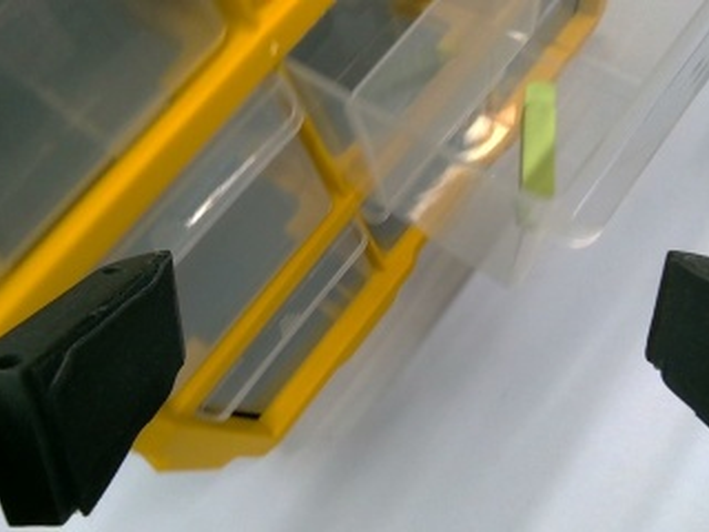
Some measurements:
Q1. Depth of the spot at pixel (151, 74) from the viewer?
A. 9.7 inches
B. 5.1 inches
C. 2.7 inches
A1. B

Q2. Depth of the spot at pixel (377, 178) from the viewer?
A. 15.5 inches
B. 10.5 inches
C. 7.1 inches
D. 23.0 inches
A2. C

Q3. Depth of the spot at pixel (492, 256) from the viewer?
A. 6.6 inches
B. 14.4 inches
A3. A

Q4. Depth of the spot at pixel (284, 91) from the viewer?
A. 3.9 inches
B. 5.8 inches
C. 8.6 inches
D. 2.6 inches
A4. B

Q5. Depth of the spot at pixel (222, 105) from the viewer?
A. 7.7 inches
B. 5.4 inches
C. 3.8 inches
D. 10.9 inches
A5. B

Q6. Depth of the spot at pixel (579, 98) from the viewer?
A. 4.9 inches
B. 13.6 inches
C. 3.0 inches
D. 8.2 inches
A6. B

